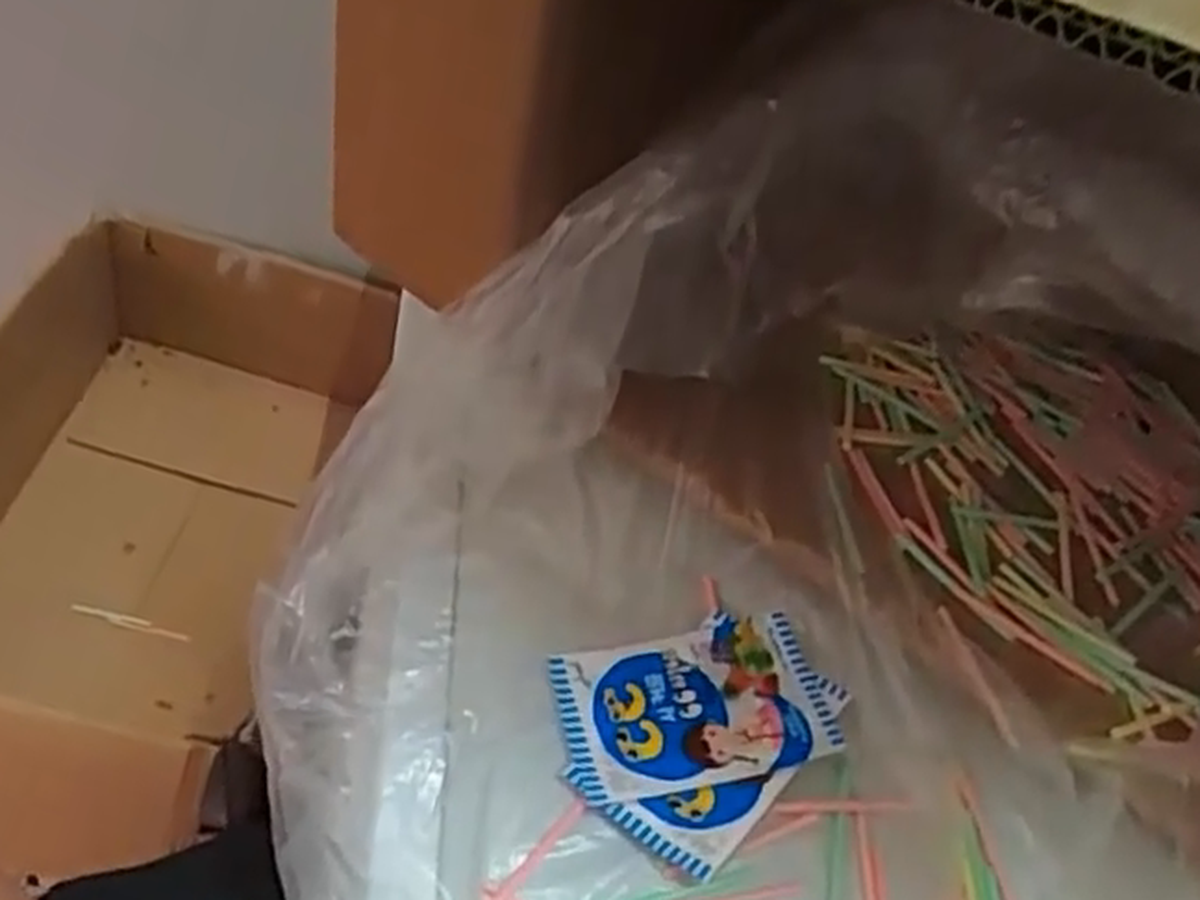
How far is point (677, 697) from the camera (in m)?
0.425
